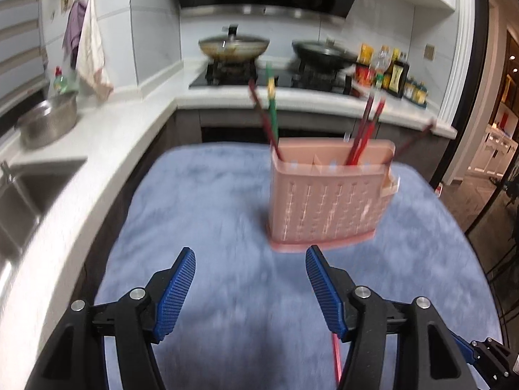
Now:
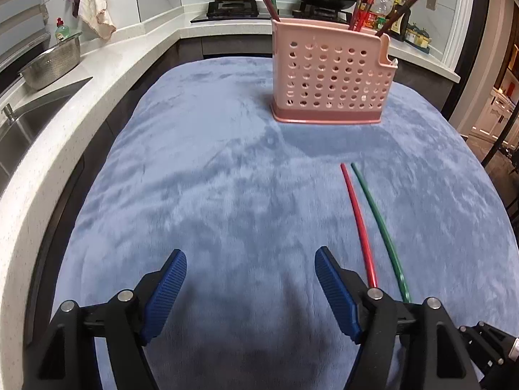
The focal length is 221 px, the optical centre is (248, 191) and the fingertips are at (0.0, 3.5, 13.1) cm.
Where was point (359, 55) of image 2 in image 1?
[359, 186]
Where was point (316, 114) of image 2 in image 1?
[311, 241]
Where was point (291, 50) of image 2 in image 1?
[289, 188]
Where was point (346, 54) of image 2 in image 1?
[346, 188]
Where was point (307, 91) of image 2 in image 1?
[303, 223]
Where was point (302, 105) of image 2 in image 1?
[298, 233]
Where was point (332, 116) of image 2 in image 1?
[326, 240]
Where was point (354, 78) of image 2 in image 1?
[352, 209]
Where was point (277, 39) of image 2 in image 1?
[275, 180]
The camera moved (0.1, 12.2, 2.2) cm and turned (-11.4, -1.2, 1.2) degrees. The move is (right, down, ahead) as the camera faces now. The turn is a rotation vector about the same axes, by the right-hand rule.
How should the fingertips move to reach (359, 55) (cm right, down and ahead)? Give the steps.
In image 1: (359, 186)
Lens distortion: too large to triangulate
Depth by eye ≈ 21.9 cm
Right of the camera ≈ 14.2 cm
Down from the camera ≈ -17.5 cm
Offset = (right, down, depth) - fingertips = (14.2, -17.5, 21.9) - (0.0, 3.5, 13.1) = (14.2, -21.0, 8.8) cm
If I closed now, would that point be between the fingertips? no
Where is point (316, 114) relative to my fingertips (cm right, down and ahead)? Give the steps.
In image 1: (311, 241)
Lens distortion: too large to triangulate
Depth by eye ≈ 29.7 cm
Right of the camera ≈ 9.9 cm
Down from the camera ≈ -11.1 cm
Offset = (right, down, depth) - fingertips = (9.9, -11.1, 29.7) - (0.0, 3.5, 13.1) = (9.9, -14.6, 16.6) cm
If I closed now, would that point be between the fingertips? no
